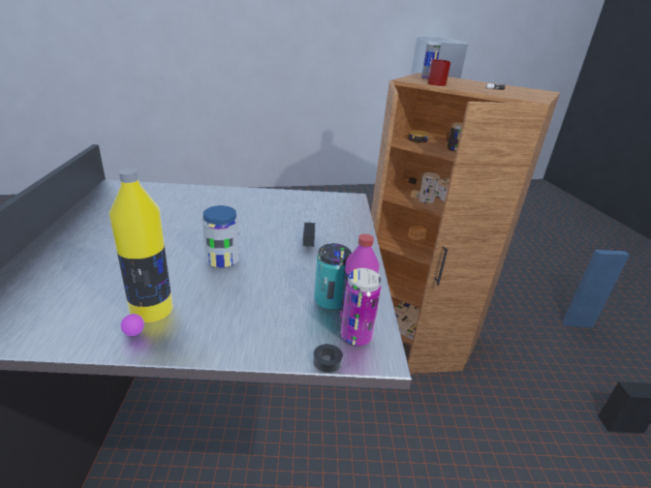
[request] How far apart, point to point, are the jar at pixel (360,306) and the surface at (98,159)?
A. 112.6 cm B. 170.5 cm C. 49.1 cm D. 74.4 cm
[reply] A. 112.6 cm
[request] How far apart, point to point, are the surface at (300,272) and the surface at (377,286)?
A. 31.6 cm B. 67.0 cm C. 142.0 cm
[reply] A. 31.6 cm
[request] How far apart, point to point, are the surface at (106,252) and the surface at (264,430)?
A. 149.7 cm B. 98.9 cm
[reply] B. 98.9 cm
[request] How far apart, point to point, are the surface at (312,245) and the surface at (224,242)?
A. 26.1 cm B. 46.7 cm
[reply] A. 26.1 cm
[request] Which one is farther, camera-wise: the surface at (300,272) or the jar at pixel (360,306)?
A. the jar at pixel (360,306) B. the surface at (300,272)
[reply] B. the surface at (300,272)
